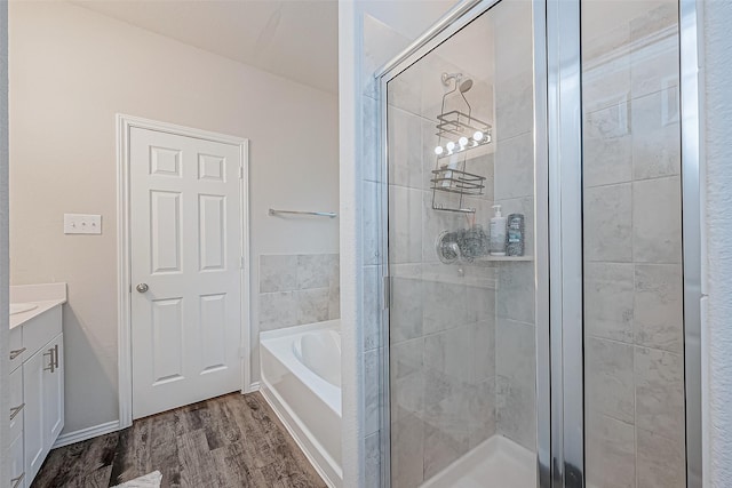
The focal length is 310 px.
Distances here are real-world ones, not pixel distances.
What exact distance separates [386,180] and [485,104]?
0.53m

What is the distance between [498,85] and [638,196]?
2.08 feet

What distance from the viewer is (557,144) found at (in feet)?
2.58

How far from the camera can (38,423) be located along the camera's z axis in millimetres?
1391

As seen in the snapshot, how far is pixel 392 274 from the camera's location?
3.87ft

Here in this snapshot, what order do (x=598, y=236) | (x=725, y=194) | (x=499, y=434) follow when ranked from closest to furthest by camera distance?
(x=725, y=194) → (x=598, y=236) → (x=499, y=434)

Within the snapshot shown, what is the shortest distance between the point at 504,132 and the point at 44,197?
240 centimetres

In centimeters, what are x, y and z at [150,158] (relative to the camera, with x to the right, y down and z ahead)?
(-142, -56, 201)

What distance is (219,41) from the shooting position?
2.13m

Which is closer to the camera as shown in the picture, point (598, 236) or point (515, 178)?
point (598, 236)

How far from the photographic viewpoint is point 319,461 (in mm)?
1546

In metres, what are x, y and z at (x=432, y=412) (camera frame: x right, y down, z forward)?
(0.28, 0.69, 1.26)

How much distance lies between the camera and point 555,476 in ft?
2.56

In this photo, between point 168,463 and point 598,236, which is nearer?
point 598,236

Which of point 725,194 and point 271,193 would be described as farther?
point 271,193

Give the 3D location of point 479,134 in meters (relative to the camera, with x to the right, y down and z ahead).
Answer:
(0.47, -0.45, 1.26)

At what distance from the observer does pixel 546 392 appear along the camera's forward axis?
79 centimetres

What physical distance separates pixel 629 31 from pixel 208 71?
2.42 m

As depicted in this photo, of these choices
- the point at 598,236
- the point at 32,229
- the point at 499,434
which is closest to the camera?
the point at 598,236

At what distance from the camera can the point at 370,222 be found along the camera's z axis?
1.11 m

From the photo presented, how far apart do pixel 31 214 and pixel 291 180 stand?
155cm

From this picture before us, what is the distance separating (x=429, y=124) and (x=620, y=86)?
0.61m

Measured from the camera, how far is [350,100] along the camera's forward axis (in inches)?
43.1
